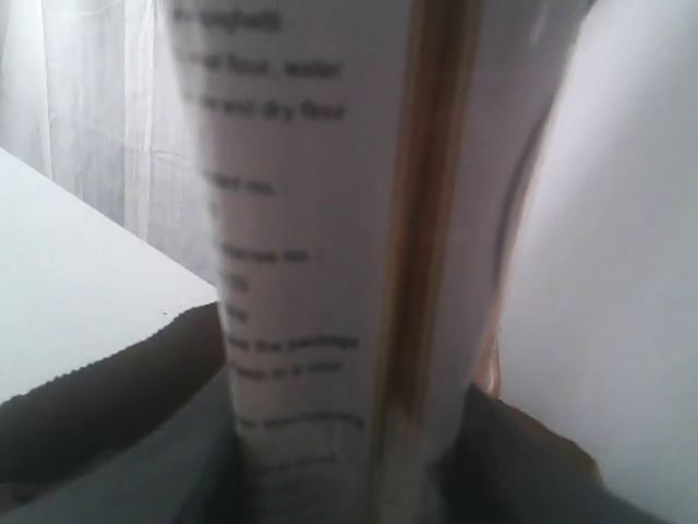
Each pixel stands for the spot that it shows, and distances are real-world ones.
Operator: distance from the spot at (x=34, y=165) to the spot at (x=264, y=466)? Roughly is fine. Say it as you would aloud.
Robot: Nine hundred seventy-seven millimetres.
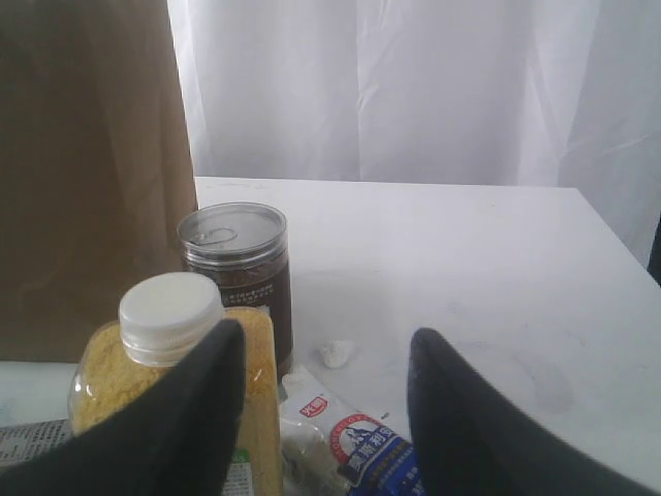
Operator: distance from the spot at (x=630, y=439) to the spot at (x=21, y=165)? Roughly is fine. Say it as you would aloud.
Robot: Four hundred twenty-five millimetres.
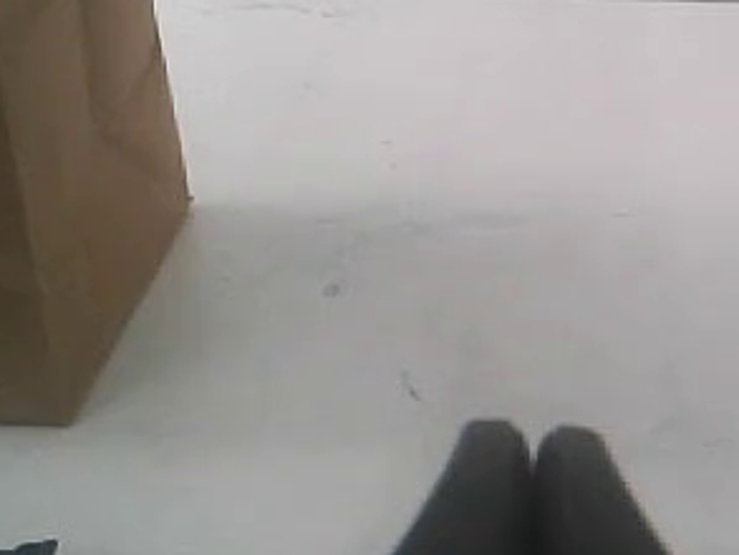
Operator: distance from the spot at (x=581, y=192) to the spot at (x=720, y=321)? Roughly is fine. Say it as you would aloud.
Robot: One hundred seven millimetres.
